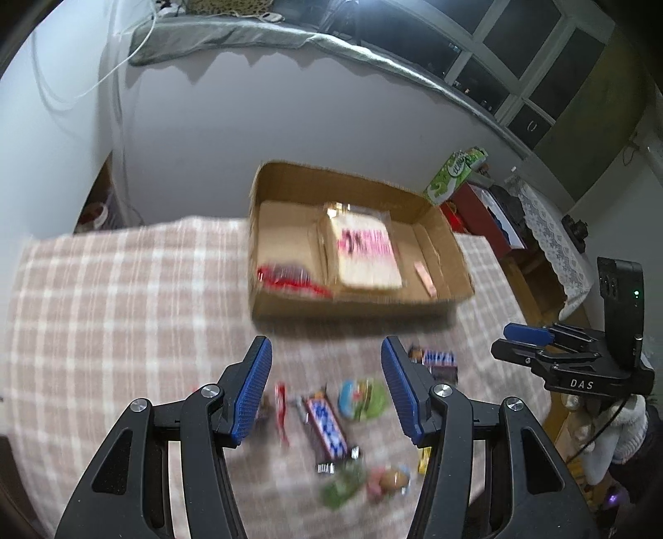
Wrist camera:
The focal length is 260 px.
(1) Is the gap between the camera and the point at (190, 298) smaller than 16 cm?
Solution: No.
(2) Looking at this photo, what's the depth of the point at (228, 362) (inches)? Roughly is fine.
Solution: Its depth is about 8 in.
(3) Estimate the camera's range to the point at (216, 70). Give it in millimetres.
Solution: 388 mm or so.
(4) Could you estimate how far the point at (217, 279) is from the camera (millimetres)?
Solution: 240 mm.
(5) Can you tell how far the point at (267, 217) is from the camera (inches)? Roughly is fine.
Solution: The point at (267, 217) sits about 12 in away.
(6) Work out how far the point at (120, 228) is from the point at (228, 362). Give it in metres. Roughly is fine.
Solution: Around 0.74 m.
